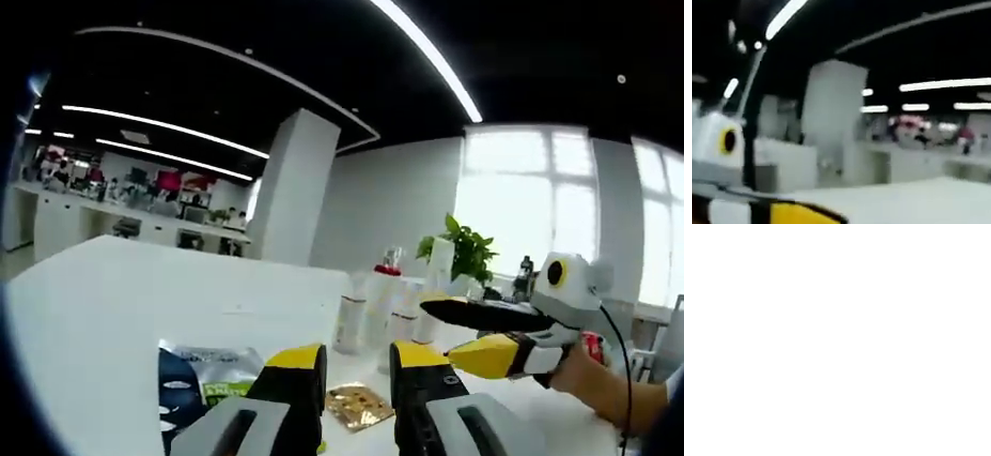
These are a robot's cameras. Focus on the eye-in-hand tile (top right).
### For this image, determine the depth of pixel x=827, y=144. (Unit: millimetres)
Looks like 4183 millimetres.

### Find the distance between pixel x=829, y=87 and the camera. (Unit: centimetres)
The camera is 439.8 centimetres from pixel x=829, y=87.

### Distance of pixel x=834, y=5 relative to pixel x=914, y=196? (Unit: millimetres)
I get 3274 millimetres.

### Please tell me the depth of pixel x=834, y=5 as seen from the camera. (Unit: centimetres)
Looks like 329.5 centimetres.

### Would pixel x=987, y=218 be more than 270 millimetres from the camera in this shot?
yes

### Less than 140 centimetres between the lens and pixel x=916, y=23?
no

